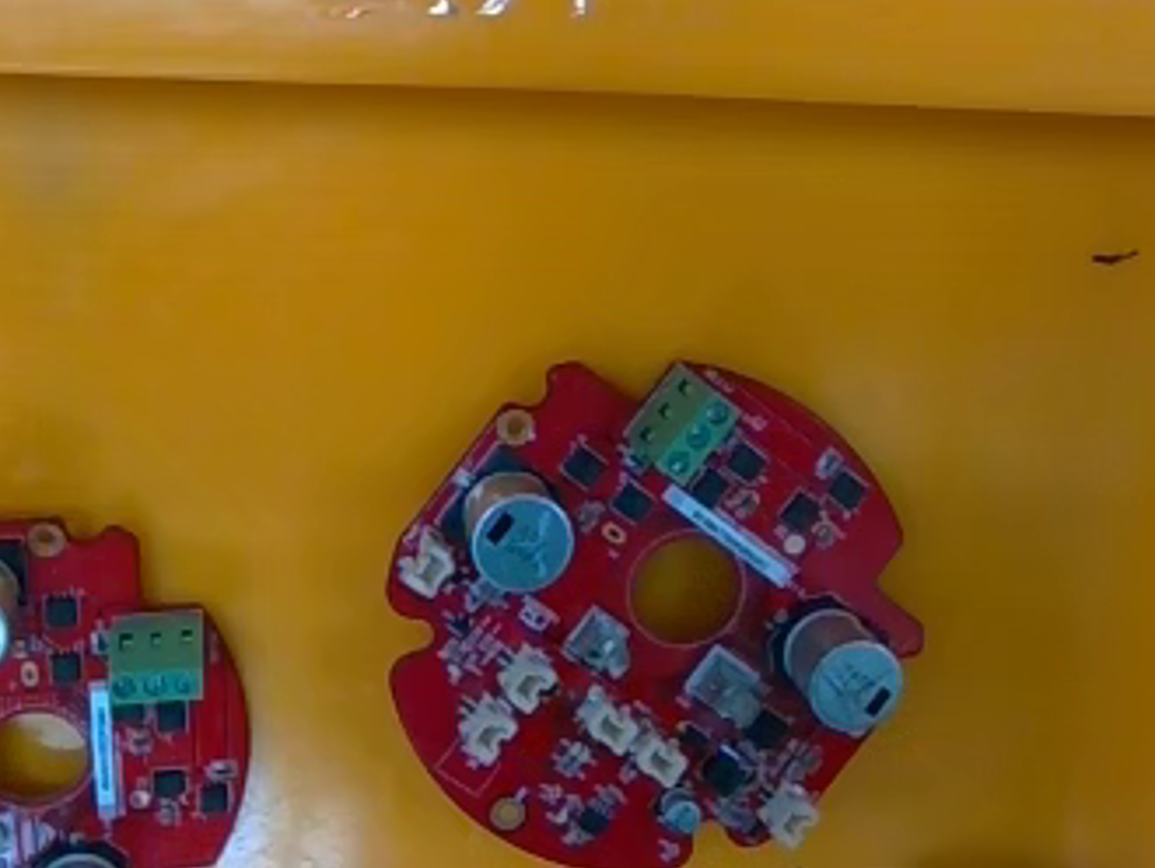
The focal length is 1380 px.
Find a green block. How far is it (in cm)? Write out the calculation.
Pixel: (141, 652)
Edges: (110, 659), (201, 659)
Span in the image = 201 - 110 = 91 px
Real span ~ 1.5 cm
Depth = focal length * real span / span in the image = 1380 * 1.5 / 91 = 22.7 cm
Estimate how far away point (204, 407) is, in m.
0.23
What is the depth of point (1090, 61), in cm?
15.8
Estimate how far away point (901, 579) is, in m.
0.25
